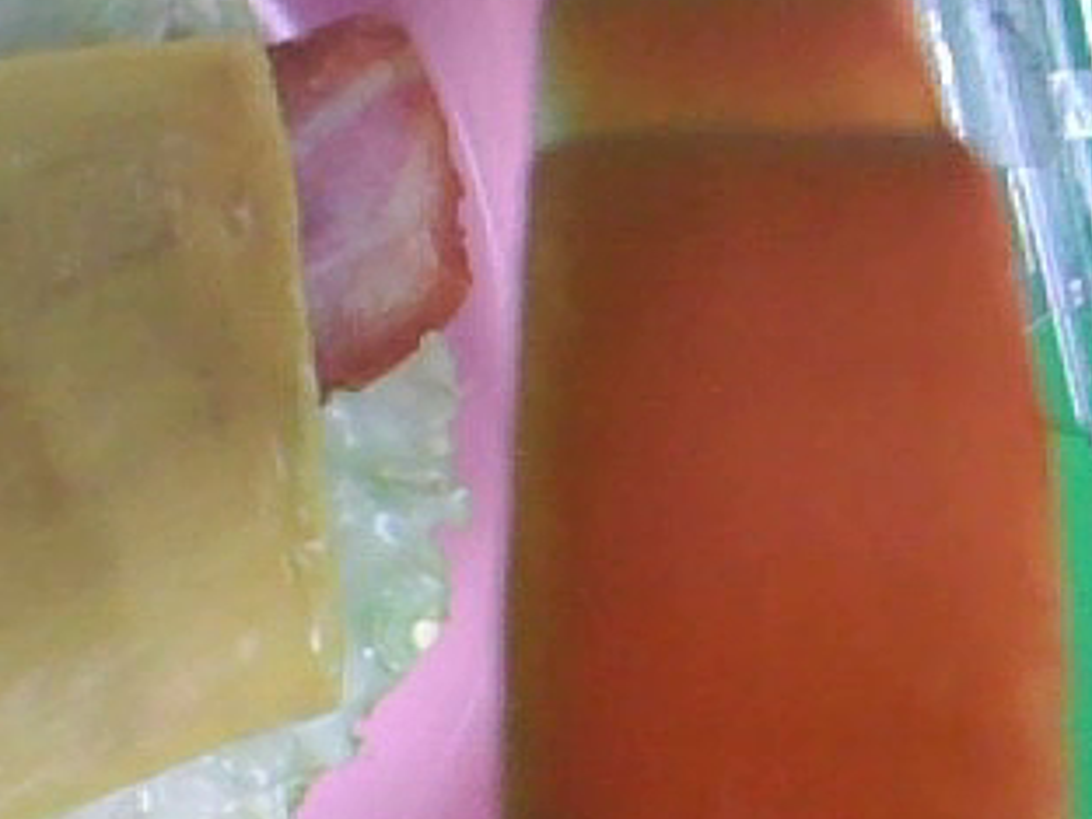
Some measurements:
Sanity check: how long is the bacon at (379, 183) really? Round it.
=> 4 cm.
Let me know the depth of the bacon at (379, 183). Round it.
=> 21 cm.
